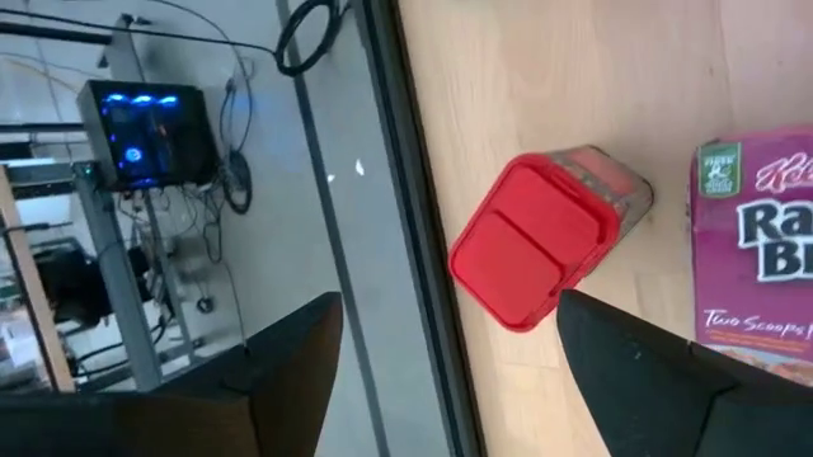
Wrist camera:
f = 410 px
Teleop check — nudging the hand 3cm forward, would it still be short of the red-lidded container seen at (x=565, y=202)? yes
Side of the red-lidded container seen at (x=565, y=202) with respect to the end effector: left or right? right
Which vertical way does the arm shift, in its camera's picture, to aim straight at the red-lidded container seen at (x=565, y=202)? up
